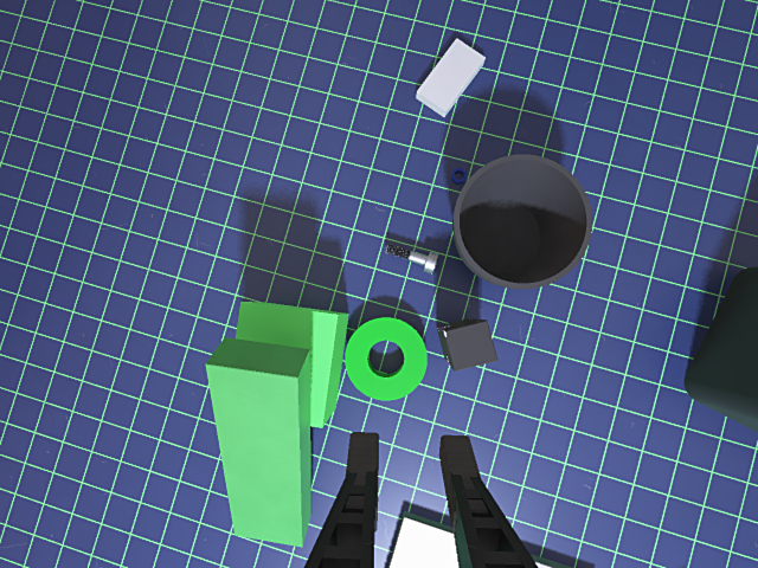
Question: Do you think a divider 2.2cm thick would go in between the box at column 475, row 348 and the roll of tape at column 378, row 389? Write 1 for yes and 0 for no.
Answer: 0

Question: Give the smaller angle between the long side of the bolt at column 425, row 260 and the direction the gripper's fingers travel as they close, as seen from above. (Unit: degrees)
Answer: 17

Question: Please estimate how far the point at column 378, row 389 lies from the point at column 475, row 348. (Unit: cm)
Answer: 10.2

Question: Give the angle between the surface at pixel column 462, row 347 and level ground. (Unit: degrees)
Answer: 0

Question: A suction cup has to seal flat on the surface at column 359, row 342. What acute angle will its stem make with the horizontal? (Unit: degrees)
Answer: 90

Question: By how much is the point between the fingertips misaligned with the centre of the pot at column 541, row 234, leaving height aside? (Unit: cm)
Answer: 13.5

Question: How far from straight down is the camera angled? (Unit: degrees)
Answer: 5

